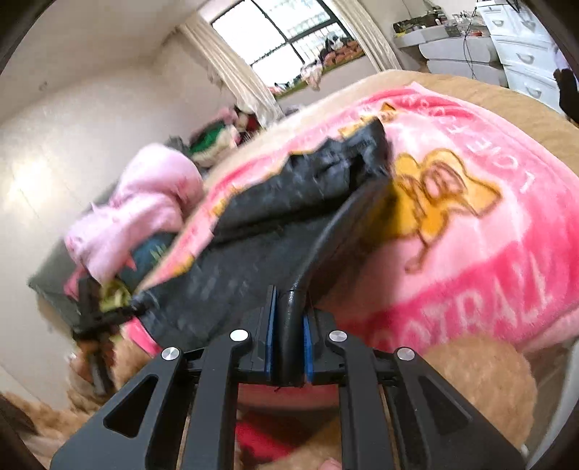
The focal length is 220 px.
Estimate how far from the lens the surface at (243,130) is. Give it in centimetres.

231.2 cm

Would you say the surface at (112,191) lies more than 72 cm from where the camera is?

yes

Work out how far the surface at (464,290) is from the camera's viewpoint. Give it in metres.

0.140 m

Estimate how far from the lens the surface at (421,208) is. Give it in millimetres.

230 mm

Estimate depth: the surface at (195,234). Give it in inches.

30.3 in

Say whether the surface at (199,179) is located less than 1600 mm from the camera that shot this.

yes

